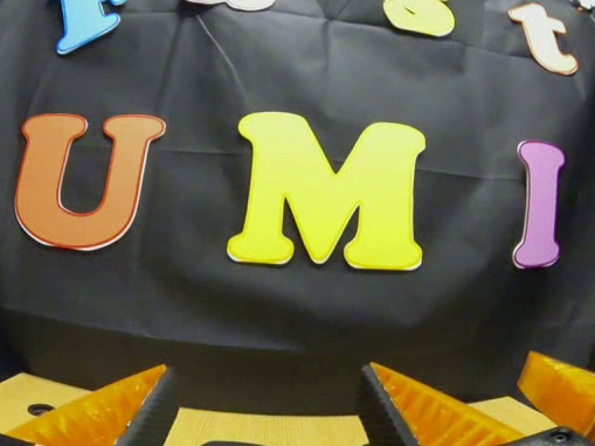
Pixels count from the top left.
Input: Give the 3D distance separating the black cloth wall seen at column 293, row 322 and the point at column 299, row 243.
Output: 152 mm
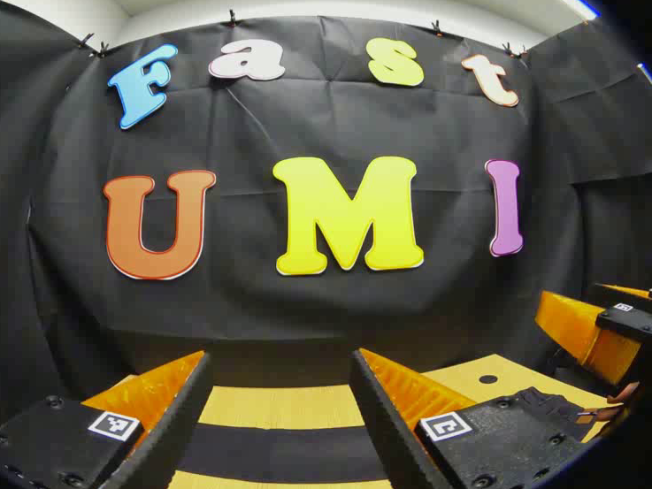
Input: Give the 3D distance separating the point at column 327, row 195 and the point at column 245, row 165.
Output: 147 mm
